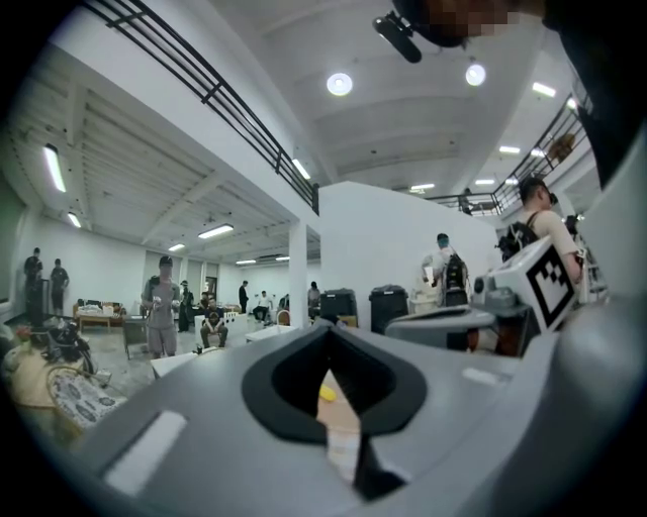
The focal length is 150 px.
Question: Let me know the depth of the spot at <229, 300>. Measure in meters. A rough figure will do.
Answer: 5.42

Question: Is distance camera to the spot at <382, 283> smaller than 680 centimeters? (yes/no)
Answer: yes

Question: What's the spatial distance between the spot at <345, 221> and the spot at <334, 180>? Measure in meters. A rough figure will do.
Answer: 3.43

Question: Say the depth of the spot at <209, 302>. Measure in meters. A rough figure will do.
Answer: 3.13

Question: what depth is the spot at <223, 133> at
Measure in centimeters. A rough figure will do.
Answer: 118

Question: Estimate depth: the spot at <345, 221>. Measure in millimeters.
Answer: 3479

